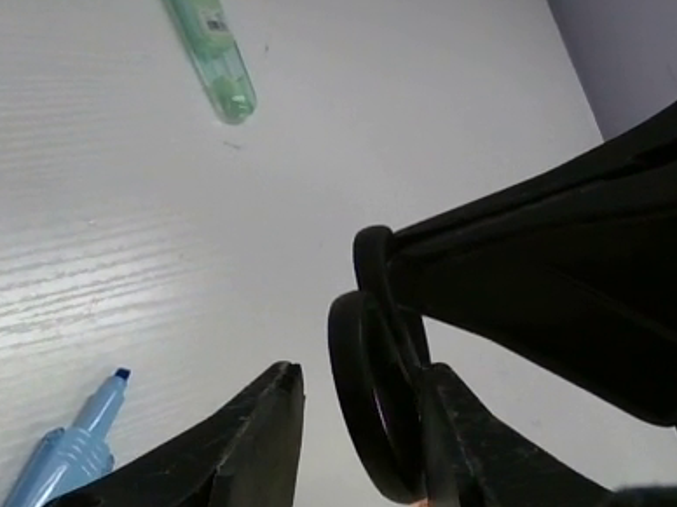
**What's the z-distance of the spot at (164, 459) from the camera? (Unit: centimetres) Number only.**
9.0

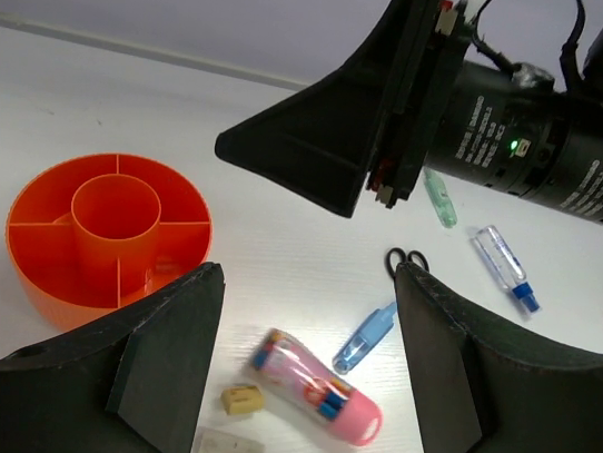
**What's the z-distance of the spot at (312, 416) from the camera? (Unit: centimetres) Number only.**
40.6

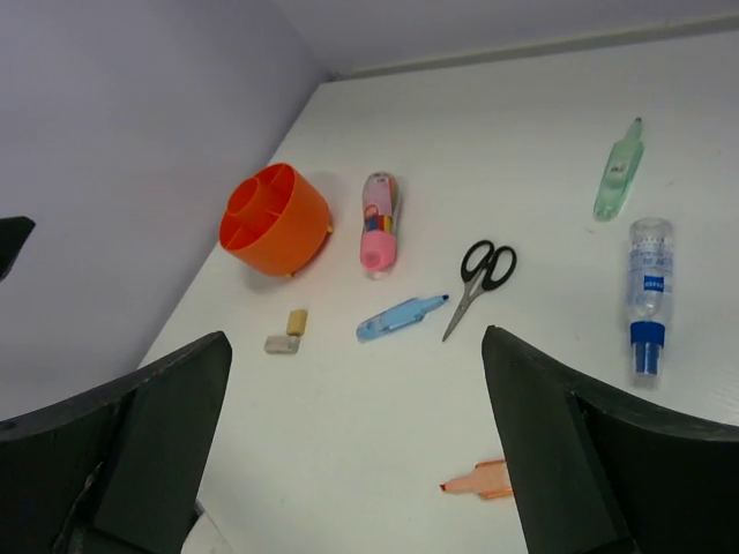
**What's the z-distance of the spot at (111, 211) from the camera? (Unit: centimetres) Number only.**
74.3

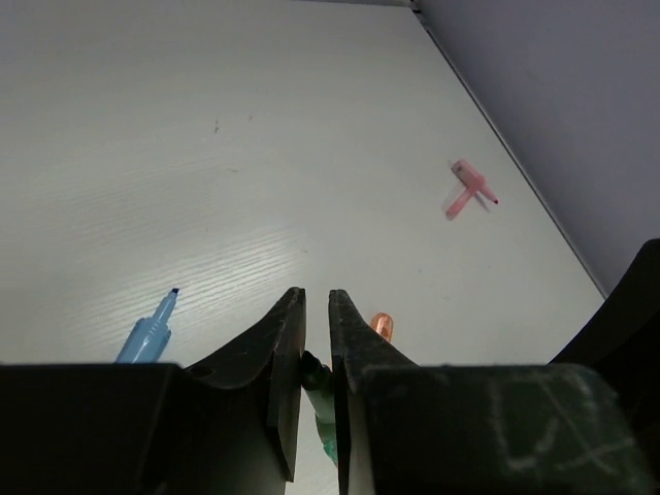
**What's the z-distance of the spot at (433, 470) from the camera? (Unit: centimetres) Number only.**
2.9

